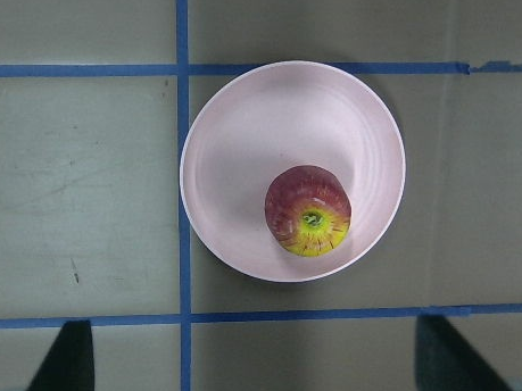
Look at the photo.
[request] Report the pink plate at 282,116's offset above or below the gripper's aim line in the gripper's own frame.
[reply] Up 4.6 cm
[request] Along the direction of approach, how far does the pink plate at 282,116 lie ahead of the tips?
[reply] 32.2 cm
[request] Going 20 cm along the direction the fingers point: short of the apple at 308,210 still? Write 1 for yes and 0 for no.
[reply] 1
[request] Tell me whether the pink plate at 282,116 is left or right of the end effector.
[reply] Right
[request] Within 5 cm, is the end effector aimed at the apple at 308,210? Write 1 for yes and 0 for no.
[reply] 0
